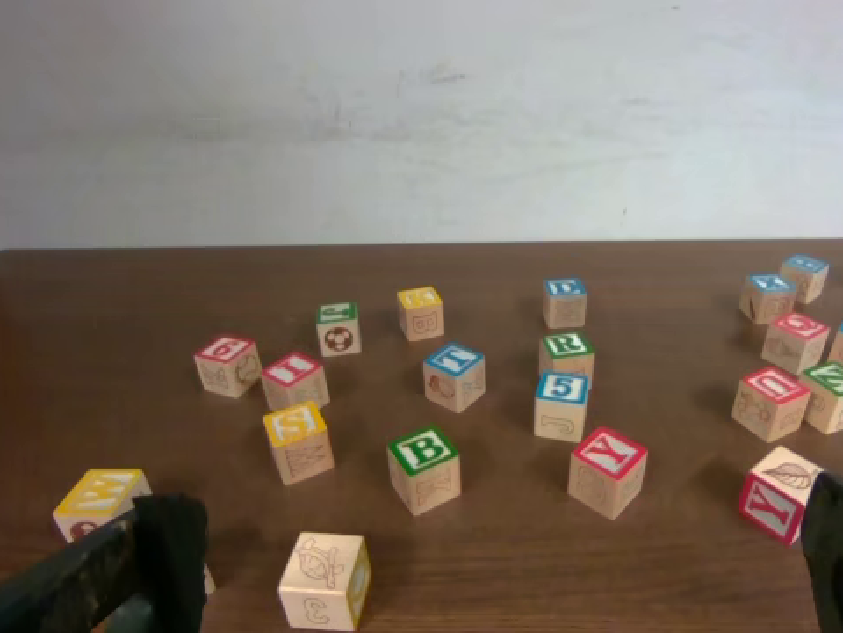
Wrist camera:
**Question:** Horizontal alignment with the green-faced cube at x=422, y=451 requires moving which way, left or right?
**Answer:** Hmm, left.

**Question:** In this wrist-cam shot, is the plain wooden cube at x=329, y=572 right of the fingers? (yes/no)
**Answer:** no

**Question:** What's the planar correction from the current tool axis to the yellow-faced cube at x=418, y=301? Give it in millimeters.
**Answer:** Go 54 mm to the left and 114 mm down.

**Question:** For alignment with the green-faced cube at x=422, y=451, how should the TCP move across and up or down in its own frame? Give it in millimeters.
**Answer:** The in-plane displacement from the gripper axis to the green-faced cube at x=422, y=451 amounts to 34 mm to the left and 126 mm down.

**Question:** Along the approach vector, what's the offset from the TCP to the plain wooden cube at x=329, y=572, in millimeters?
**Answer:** Around 98 mm forward.

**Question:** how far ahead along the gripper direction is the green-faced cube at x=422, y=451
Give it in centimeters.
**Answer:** 17.1 cm in the pointing direction.

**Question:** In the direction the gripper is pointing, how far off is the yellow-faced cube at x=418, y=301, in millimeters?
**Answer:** About 336 mm, forward only.

